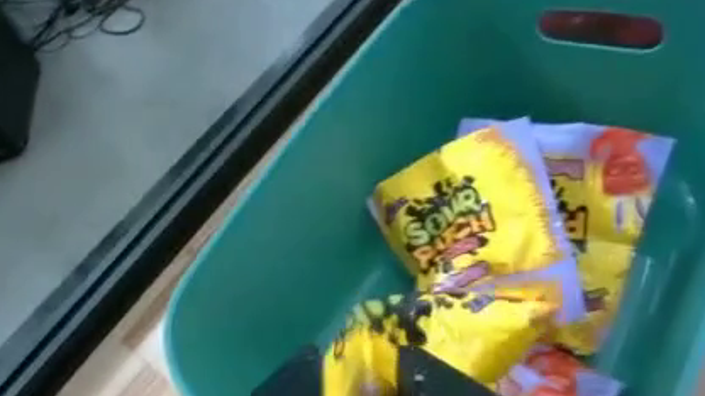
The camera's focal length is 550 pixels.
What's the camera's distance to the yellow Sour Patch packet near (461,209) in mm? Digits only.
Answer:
206
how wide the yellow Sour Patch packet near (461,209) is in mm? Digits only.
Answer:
59
